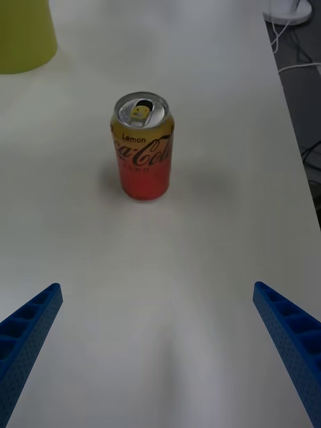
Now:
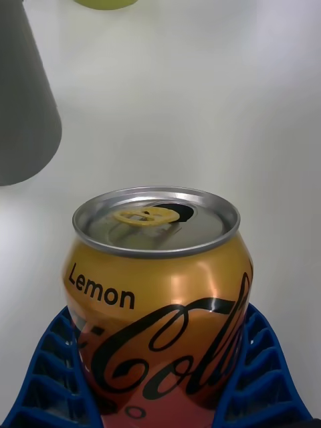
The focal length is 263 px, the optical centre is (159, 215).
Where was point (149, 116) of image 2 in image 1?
[80, 135]
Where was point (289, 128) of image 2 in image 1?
[209, 112]
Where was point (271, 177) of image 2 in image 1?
[207, 152]
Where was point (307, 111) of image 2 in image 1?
[220, 96]
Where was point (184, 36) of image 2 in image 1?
[97, 71]
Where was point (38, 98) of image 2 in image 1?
out of view
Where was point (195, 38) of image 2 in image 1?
[107, 70]
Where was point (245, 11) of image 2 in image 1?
[143, 44]
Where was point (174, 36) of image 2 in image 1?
[88, 73]
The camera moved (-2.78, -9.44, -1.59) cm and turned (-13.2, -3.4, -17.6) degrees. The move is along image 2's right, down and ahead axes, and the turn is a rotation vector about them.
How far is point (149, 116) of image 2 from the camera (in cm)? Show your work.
Match in image 1: (80, 135)
Lens distortion: small
Corrected for the turn = (80, 135) rotated by (13.2, 3.4, 17.6) degrees = (129, 44)
Shift in y = 44 - 116 = -72 px
Pixels from centre = 44 - 215 = -171 px
Depth = (focal length * move down - pixels from centre * move ahead) / shift = (263 * (-9.44) - (-171) * (-1.59)) / (-72) = (-2482.72 - 271.89) / (-72) = -2754.61 / (-72) = 38.3 cm
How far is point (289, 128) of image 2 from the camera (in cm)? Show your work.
Match in image 1: (209, 112)
Lens distortion: small
Corrected for the turn = (209, 112) rotated by (13.2, 3.4, 17.6) degrees = (276, 59)
Shift in y = 59 - 128 = -69 px
Pixels from centre = 59 - 215 = -156 px
Depth = (focal length * move down - pixels from centre * move ahead) / shift = (263 * (-9.44) - (-156) * (-1.59)) / (-69) = (-2482.72 - 248.04) / (-69) = -2730.76 / (-69) = 39.6 cm
